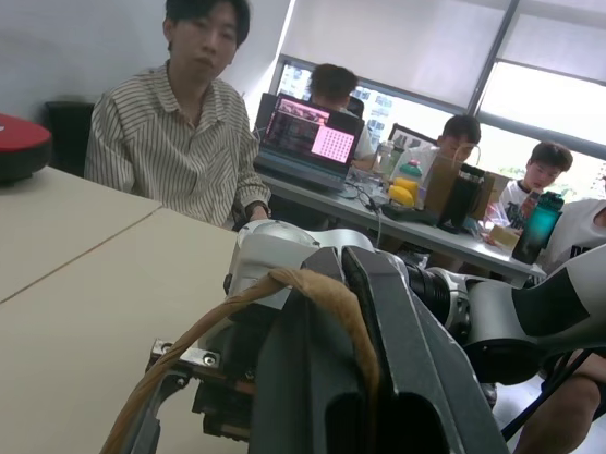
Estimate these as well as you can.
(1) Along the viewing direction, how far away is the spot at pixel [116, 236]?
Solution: 601 mm
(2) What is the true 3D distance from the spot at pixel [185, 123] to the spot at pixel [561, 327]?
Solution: 868 mm
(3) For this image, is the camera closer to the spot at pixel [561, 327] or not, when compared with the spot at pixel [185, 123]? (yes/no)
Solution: yes
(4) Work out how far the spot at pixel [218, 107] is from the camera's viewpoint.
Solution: 1029 mm
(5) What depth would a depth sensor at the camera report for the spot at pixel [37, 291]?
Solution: 431 mm
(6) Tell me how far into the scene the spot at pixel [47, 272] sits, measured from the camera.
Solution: 468 mm
